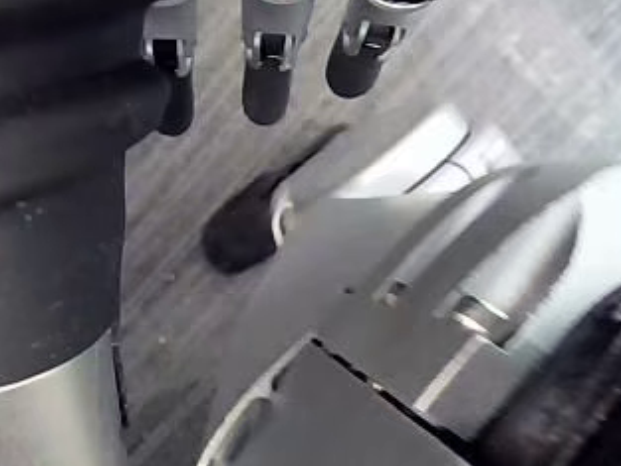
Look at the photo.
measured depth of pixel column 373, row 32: 182 millimetres.
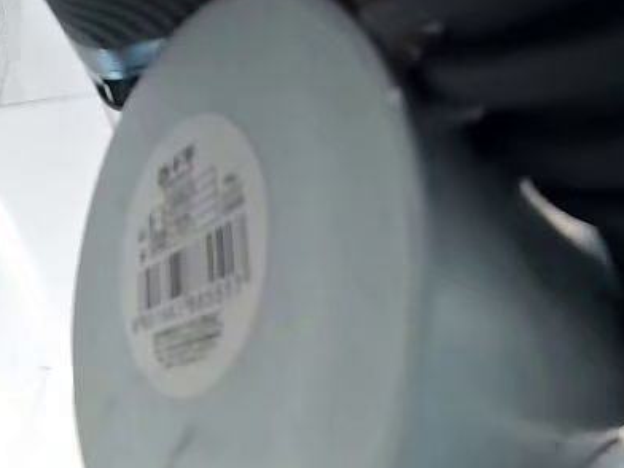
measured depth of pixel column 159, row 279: 84 millimetres.
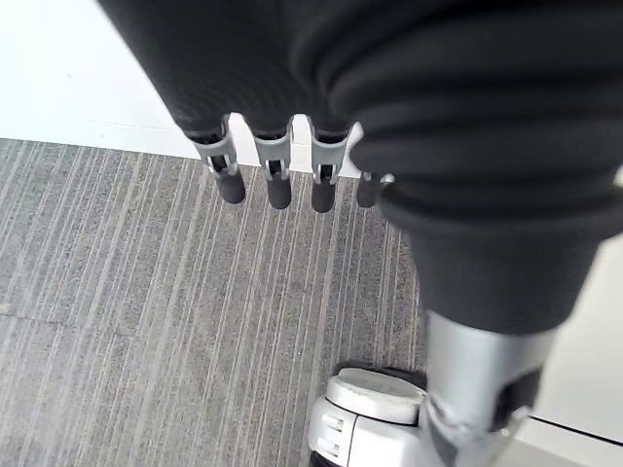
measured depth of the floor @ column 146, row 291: 641 millimetres.
